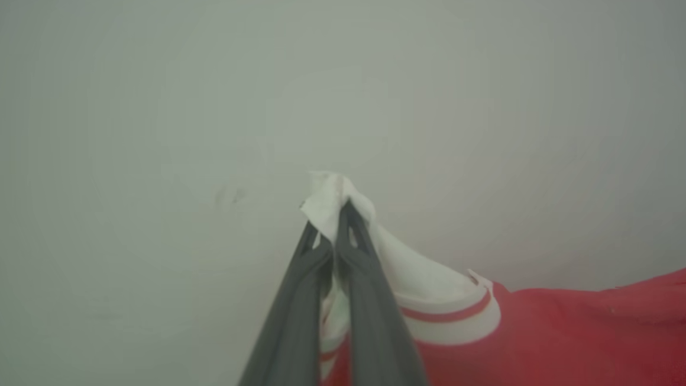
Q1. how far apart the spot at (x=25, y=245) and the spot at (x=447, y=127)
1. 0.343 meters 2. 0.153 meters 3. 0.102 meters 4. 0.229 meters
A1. 1. 0.343 meters

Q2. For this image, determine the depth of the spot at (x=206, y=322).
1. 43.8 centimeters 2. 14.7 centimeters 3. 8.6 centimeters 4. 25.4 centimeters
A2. 4. 25.4 centimeters

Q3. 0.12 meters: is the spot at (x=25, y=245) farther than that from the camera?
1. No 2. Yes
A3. 2. Yes

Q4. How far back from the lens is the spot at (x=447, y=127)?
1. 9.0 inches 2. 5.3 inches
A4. 1. 9.0 inches

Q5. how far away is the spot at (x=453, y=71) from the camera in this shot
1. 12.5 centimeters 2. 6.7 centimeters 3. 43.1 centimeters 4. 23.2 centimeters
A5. 4. 23.2 centimeters

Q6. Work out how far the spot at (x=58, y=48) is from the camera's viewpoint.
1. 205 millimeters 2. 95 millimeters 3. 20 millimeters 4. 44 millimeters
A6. 1. 205 millimeters

